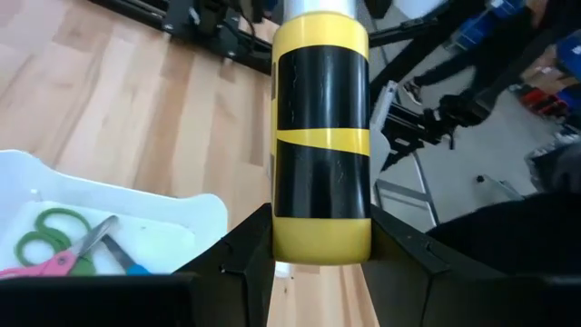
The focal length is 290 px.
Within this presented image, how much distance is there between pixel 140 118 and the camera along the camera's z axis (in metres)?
0.390

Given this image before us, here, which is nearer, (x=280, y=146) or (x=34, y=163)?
(x=280, y=146)

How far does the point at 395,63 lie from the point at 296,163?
564mm

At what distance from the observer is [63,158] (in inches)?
12.53

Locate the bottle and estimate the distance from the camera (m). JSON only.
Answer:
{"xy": [320, 118], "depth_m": 0.085}

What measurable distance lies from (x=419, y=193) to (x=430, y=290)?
2.374 meters

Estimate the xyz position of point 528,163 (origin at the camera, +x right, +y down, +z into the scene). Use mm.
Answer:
(1951, -20, 2400)

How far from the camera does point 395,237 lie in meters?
0.076

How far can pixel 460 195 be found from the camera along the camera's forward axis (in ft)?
8.299

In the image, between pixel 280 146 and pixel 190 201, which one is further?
pixel 190 201

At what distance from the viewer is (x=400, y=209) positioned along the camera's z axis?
2.005 metres

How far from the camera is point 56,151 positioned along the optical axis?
1.046ft

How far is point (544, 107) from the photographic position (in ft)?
16.788

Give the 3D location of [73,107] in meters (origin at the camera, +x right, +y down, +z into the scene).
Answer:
(-0.264, -0.071, 0.352)

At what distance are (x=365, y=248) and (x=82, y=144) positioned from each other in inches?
14.38

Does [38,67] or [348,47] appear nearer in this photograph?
[348,47]

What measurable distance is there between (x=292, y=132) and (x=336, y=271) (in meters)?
0.384

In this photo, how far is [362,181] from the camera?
0.088m
